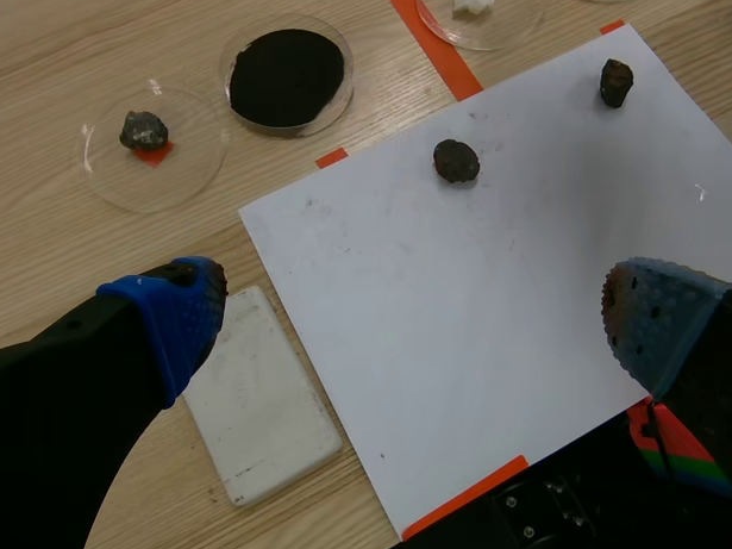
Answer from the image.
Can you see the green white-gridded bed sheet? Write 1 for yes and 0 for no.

0

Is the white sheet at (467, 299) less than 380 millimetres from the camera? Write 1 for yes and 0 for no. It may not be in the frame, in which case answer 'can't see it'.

1

